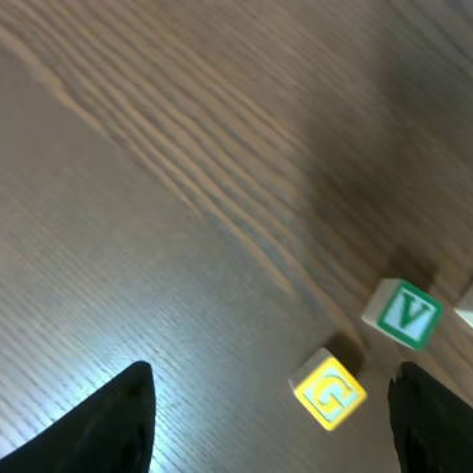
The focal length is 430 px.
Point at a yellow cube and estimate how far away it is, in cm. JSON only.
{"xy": [329, 392], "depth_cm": 23.4}
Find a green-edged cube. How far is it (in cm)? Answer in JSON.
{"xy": [402, 313], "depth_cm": 24.0}
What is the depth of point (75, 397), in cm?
25.5
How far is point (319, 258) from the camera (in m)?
0.27
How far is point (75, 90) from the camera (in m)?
0.27
